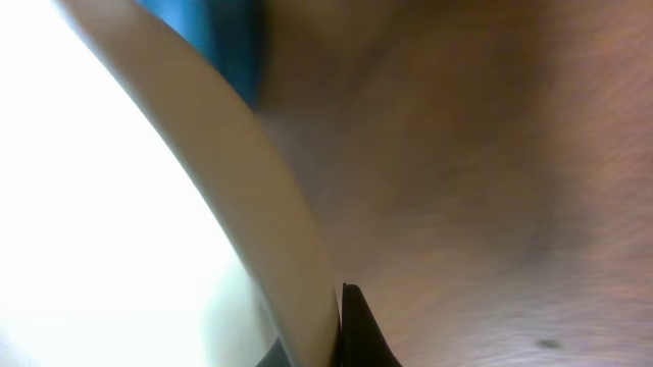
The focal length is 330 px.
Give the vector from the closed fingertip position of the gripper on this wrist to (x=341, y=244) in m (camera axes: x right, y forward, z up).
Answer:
(0.014, 0.156, -0.012)

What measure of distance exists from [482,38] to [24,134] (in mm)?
172

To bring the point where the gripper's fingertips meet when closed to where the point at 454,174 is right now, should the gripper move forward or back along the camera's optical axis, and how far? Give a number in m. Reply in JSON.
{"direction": "forward", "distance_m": 0.051}

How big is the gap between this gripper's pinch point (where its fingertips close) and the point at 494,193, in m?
0.084

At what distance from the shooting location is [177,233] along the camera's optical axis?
124 millimetres

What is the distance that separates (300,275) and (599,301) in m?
0.111

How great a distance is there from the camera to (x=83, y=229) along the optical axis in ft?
0.451

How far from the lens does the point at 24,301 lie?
15.4 centimetres

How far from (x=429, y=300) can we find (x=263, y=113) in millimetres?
199

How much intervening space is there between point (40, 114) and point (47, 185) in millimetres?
31

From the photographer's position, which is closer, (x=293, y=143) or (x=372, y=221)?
(x=372, y=221)

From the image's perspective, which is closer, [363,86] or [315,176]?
[363,86]

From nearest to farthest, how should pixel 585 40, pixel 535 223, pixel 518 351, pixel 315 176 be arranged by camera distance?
pixel 585 40
pixel 535 223
pixel 518 351
pixel 315 176

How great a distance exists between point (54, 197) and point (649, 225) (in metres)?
0.209

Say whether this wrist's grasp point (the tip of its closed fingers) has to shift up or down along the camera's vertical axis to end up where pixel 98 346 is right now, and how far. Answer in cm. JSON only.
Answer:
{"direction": "down", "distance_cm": 4.3}

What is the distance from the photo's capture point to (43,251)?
5.80 inches

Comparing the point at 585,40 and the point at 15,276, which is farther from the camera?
the point at 15,276

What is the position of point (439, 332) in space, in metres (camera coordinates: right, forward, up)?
(0.067, 0.190, -0.087)

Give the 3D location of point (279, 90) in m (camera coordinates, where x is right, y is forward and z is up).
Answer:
(-0.034, 0.253, 0.070)

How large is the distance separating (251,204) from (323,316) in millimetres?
28

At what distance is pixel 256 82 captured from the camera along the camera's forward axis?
10.68 inches

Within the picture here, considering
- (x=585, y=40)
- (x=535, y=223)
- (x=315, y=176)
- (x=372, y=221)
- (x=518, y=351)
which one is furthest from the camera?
(x=315, y=176)

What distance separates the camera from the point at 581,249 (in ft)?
0.370

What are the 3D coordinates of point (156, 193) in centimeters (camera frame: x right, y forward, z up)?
(-6.1, 12.0, -0.4)

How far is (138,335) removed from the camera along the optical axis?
0.493 ft

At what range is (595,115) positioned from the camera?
0.098m

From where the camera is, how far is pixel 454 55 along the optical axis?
12.7 centimetres
